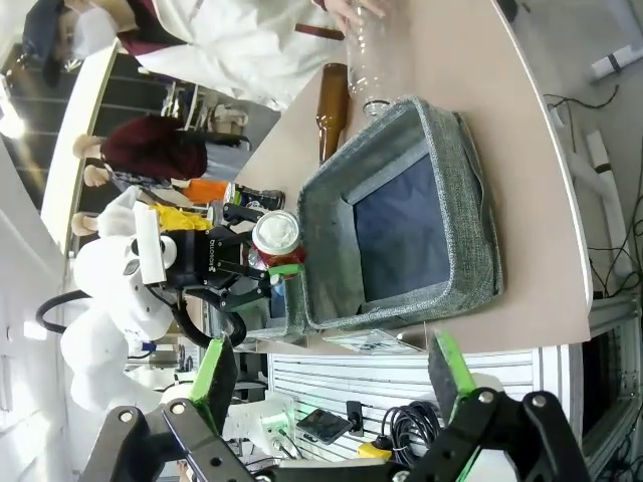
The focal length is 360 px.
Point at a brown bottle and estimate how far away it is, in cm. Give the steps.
Pixel: (334, 92)
Endpoints: (317, 112), (347, 114)
Apparent size = sqrt((347 - 317)**2 + (114 - 112)**2) = 30 px
Real size ~ 5.3 cm
Depth = focal length * real size / apparent size = 360 * 5.3 / 30 = 63.6 cm
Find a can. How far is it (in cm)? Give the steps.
Pixel: (275, 233)
Endpoints: (271, 212), (282, 265)
Apparent size = sqrt((282 - 271)**2 + (265 - 212)**2) = 54 px
Real size ~ 5.7 cm
Depth = focal length * real size / apparent size = 360 * 5.7 / 54 = 38.0 cm
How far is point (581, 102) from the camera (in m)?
0.929
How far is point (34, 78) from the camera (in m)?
3.363
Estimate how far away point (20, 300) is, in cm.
285.0
